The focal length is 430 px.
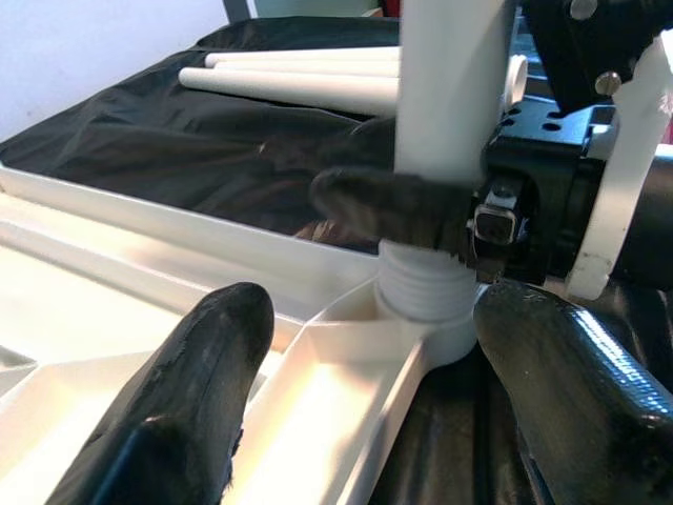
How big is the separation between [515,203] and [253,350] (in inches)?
3.61

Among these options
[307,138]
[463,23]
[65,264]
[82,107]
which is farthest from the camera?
[82,107]

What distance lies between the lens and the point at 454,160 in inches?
5.87

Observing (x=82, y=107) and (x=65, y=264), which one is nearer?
(x=65, y=264)

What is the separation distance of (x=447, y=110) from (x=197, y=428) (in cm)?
12.2

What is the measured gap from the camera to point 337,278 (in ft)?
0.727

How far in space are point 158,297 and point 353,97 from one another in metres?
0.257

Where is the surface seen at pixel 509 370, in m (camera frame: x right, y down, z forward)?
(0.034, 0.024, 0.086)

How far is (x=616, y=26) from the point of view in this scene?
0.329 feet

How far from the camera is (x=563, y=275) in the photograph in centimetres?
14.2

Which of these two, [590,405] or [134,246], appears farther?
[134,246]

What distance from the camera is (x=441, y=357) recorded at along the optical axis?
0.621 ft

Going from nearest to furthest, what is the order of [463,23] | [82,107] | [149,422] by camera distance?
1. [149,422]
2. [463,23]
3. [82,107]

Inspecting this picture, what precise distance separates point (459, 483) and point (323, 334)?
0.078m

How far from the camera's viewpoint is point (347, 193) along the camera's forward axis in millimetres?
162

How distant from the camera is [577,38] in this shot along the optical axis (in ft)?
0.350

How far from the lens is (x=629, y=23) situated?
0.326ft

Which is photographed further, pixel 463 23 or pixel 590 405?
pixel 463 23

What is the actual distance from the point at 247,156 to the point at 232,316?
302 mm

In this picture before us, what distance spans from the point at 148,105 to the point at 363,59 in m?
0.254

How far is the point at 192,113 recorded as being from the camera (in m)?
0.445

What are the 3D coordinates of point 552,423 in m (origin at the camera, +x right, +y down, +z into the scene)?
(0.035, 0.028, 0.071)

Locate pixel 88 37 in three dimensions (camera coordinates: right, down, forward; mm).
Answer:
(-369, -314, 619)
